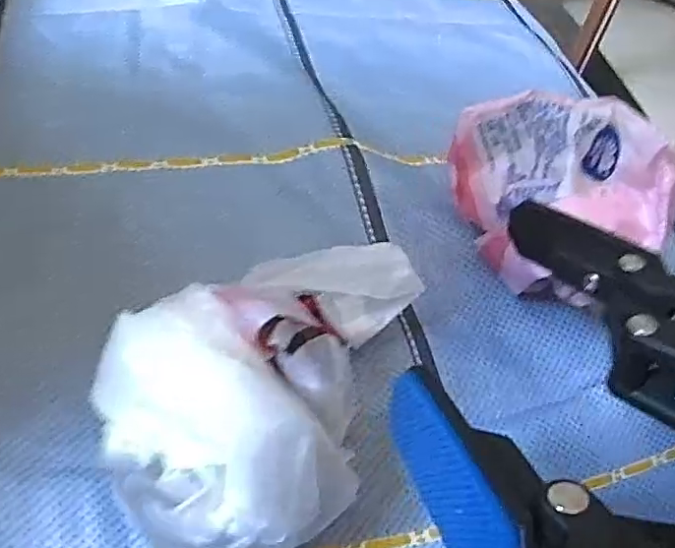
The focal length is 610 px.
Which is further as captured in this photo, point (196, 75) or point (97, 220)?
point (196, 75)

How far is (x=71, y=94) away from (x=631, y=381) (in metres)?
0.244

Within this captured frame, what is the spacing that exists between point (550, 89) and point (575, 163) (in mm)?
160

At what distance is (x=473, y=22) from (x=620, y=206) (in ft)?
0.717

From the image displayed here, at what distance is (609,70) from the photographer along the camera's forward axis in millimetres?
1340

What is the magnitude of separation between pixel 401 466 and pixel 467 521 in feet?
0.316

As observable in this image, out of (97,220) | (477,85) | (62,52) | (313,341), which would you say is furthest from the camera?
(477,85)

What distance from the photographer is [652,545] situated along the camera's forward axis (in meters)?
0.075

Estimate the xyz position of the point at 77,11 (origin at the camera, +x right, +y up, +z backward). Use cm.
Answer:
(-13.5, 14.2, -28.0)

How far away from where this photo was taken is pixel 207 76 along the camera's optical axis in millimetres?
268

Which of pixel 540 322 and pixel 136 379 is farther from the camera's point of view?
pixel 540 322

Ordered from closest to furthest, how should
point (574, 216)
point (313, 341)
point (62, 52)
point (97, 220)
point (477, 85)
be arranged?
point (313, 341) < point (574, 216) < point (97, 220) < point (62, 52) < point (477, 85)

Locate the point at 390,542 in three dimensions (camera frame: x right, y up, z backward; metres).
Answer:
(0.019, -0.079, -0.167)

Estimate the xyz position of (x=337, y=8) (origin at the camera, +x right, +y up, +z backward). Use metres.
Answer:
(0.006, 0.153, -0.329)

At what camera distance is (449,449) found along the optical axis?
3.84 inches

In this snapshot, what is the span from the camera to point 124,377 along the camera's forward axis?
11.7 cm

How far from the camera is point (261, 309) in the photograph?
0.135 m

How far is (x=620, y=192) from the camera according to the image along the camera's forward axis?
182 millimetres

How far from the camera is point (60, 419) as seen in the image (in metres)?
0.163

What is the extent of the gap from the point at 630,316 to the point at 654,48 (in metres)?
1.830

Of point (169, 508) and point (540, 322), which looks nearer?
point (169, 508)

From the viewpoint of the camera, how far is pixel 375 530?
0.169 meters

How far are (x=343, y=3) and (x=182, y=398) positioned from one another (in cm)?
28.9
